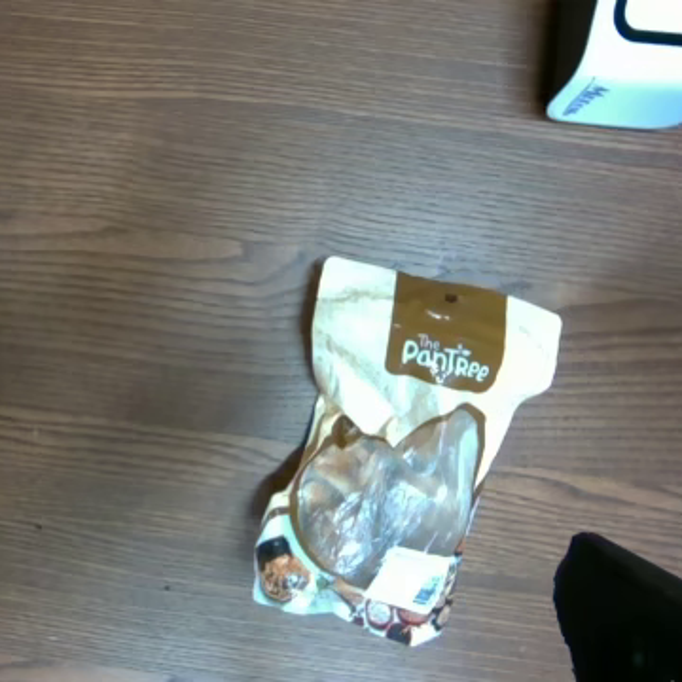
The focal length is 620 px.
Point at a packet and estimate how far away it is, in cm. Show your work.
Location: (432, 349)
Edge pixels: (365, 627), (447, 285)
Apparent size = √((447 − 365)² + (627 − 285)²) = 352 px
Real size ≈ 21.2 cm
Distance from the camera = focal length × real size ÷ apparent size = 620 × 21.2 ÷ 352 = 37.3 cm
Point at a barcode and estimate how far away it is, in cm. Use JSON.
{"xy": [425, 595], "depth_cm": 37.2}
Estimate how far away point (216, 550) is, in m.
0.40
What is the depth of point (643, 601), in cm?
7.5
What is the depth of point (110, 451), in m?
0.40
